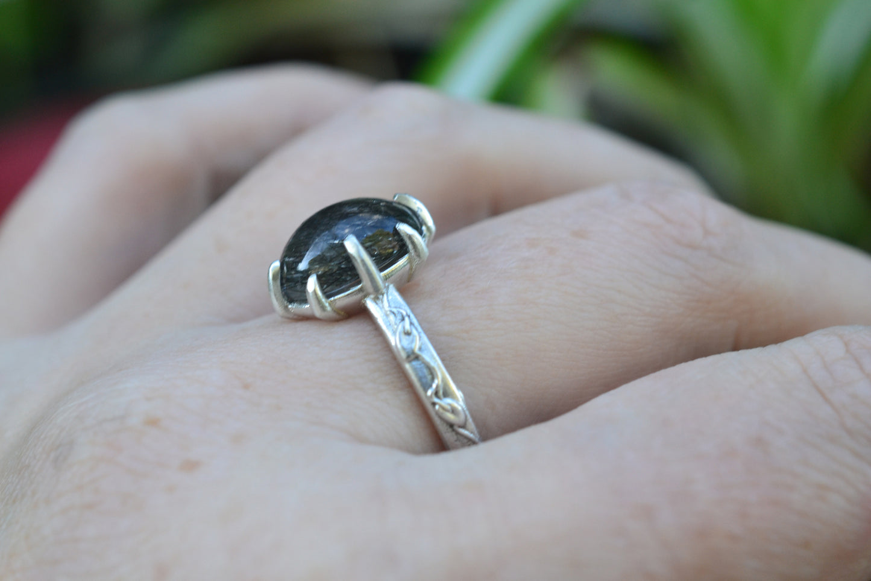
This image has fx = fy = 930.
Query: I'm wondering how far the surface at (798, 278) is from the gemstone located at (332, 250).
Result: About 1.8 in.
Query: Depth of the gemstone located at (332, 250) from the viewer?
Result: About 3.0 in.
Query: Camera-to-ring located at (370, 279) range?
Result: About 3.0 in.
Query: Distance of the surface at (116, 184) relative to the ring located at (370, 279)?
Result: About 1.9 in.
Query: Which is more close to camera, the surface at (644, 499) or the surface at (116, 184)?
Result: The surface at (644, 499).
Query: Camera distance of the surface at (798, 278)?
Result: About 3.5 in.
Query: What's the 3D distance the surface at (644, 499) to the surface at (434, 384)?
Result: About 0.7 in.
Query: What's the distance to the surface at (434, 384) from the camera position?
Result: About 2.9 in.
